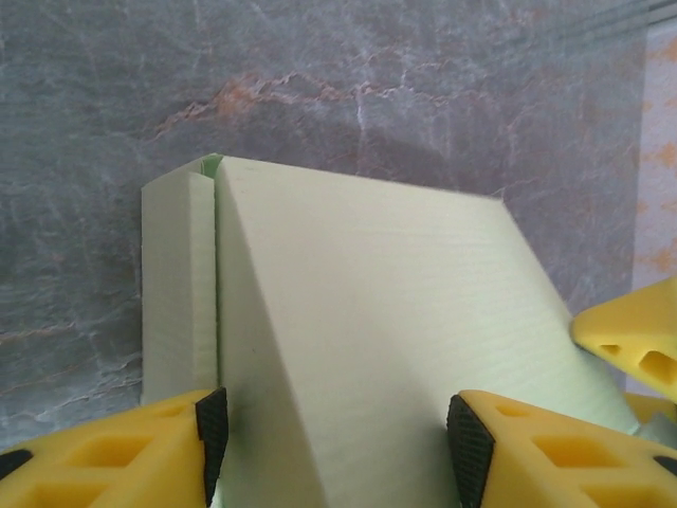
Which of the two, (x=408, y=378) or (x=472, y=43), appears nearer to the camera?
(x=408, y=378)

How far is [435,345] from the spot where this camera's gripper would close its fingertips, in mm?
34

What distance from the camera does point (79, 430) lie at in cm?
7.1

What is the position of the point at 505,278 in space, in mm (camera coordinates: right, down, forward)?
(64, 9, 155)

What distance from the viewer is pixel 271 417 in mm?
86

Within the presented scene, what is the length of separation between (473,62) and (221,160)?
0.202 m

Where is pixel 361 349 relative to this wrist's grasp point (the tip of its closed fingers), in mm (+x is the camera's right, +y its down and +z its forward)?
(5, -13, 4)

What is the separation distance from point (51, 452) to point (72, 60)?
0.322 ft

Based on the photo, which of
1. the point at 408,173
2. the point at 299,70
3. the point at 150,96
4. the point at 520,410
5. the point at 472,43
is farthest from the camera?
the point at 472,43

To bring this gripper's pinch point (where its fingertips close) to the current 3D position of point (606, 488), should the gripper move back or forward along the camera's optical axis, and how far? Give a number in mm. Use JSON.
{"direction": "back", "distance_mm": 35}

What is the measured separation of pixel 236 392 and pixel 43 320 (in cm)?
5.7

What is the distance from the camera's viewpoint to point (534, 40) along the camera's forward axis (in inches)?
11.91

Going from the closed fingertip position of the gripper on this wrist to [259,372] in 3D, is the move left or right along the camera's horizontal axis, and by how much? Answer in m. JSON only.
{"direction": "left", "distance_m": 0.017}

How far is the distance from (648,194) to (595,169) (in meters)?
0.228

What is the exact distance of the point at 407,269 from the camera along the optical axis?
12.3cm

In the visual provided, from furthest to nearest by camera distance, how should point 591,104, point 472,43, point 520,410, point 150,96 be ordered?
point 591,104 → point 472,43 → point 150,96 → point 520,410

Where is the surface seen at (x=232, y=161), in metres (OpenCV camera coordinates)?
(-0.025, -0.024, 0.105)

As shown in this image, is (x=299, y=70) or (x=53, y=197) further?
(x=299, y=70)

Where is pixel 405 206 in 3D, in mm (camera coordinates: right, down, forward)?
(24, -16, 139)

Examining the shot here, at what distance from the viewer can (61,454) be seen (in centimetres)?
6.4

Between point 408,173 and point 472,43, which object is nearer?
point 408,173

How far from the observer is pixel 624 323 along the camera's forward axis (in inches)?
5.68

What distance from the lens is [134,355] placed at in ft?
0.406

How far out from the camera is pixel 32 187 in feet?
0.346

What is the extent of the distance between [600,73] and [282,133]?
39.8 cm

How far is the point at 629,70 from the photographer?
1.561 feet

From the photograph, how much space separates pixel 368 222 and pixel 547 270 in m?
0.263
